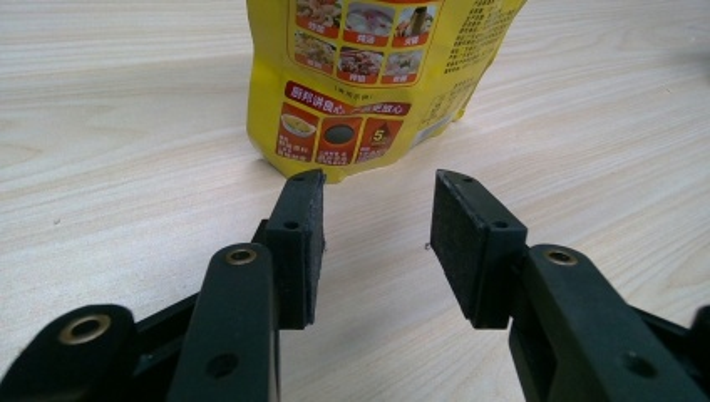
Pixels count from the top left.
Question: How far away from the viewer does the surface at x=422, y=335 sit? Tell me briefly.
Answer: It's roughly 14.6 cm from the lens.

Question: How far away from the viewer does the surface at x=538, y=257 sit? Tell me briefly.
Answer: It's roughly 7.4 cm from the lens.

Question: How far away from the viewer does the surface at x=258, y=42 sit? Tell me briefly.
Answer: It's roughly 13.1 cm from the lens.

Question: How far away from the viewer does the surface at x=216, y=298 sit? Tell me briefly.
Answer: It's roughly 6.3 cm from the lens.

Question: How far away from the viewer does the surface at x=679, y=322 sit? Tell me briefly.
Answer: It's roughly 17.5 cm from the lens.

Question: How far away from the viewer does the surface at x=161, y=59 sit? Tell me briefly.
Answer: It's roughly 20.7 cm from the lens.

